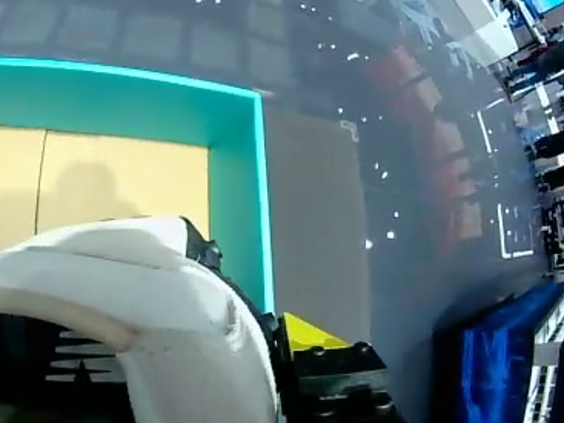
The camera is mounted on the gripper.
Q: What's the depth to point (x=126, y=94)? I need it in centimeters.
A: 26.8cm
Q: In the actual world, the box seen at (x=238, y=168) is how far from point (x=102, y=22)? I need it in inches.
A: 12.5in
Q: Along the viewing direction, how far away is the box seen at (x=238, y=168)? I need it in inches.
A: 12.9in
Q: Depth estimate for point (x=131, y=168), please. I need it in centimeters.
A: 35.6cm
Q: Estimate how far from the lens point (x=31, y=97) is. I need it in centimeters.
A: 23.5cm
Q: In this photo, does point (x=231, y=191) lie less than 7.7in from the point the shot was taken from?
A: no
